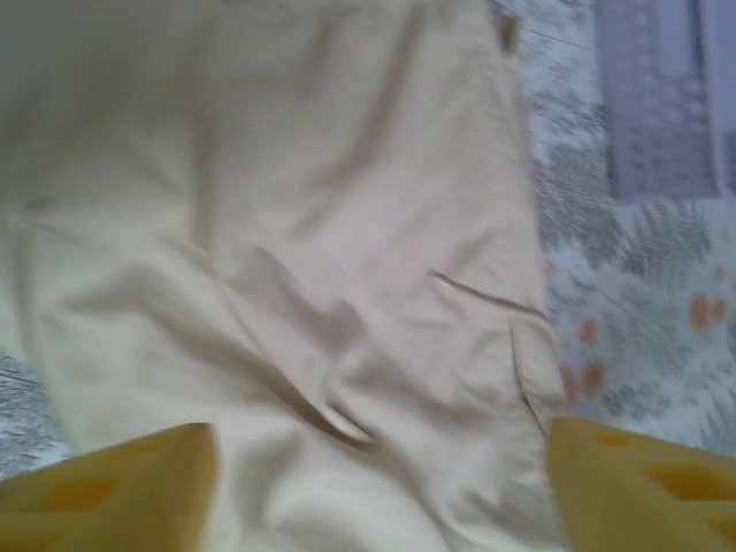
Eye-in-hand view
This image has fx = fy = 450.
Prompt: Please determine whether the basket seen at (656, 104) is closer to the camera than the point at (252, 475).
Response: no

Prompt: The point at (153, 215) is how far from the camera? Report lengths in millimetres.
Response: about 200 mm

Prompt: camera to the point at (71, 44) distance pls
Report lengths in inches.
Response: about 7.3 in

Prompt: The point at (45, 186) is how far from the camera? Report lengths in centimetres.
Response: about 18.0 cm

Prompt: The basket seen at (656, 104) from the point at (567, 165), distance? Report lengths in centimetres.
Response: about 7.2 cm

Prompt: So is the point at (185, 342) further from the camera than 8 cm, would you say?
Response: yes

